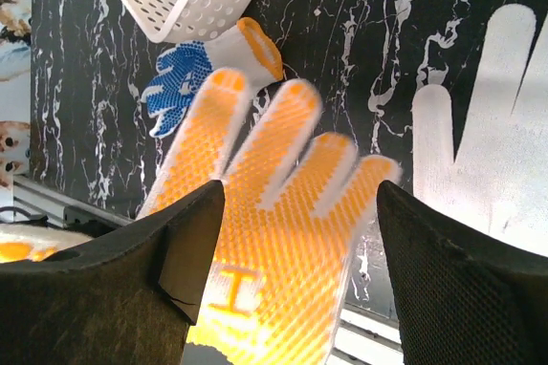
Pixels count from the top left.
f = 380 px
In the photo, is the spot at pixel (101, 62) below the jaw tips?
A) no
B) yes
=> A) no
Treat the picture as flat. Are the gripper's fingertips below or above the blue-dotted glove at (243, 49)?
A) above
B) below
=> B) below
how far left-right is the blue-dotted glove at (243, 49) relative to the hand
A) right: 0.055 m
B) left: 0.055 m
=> B) left: 0.055 m
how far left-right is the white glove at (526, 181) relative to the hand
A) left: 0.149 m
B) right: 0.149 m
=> B) right: 0.149 m
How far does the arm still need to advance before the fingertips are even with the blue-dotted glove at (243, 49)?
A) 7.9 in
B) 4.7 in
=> A) 7.9 in
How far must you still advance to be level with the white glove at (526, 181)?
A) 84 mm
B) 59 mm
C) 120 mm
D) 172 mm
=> B) 59 mm
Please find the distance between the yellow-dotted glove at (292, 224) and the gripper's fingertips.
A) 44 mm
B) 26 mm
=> B) 26 mm
